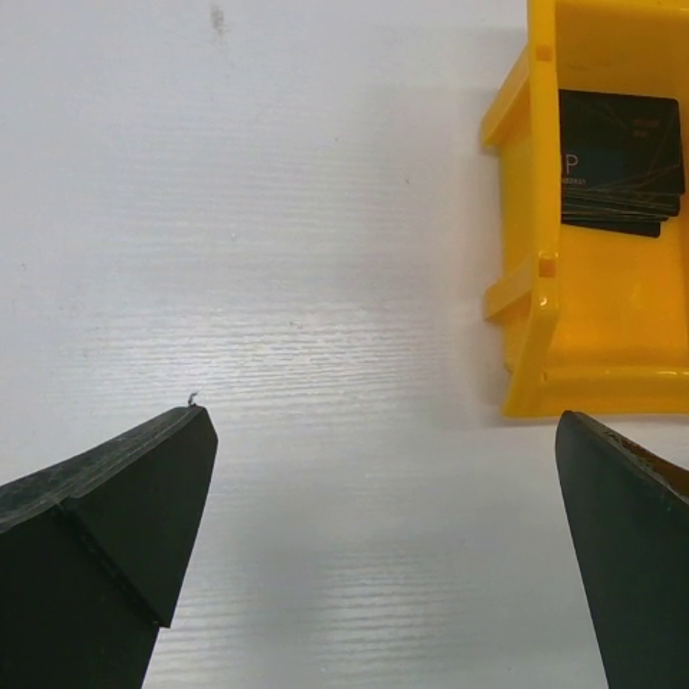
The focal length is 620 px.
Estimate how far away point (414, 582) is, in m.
0.287
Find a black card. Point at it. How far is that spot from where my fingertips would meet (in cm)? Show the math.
Where the fingertips would meet: at (381, 420), depth ≈ 14.9 cm
Black card: at (622, 144), depth ≈ 31.9 cm
Ahead = object depth - fingertip depth = 31.9 - 14.9 = 17.0 cm
Right of the fingertips ≈ 11.8 cm
Down from the fingertips ≈ -12.3 cm
Distance = √(ahead² + right² + down²) = √(17.0² + 11.8² + (-12.3)²) = 24.1 cm
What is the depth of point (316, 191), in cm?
30.5
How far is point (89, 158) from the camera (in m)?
0.291
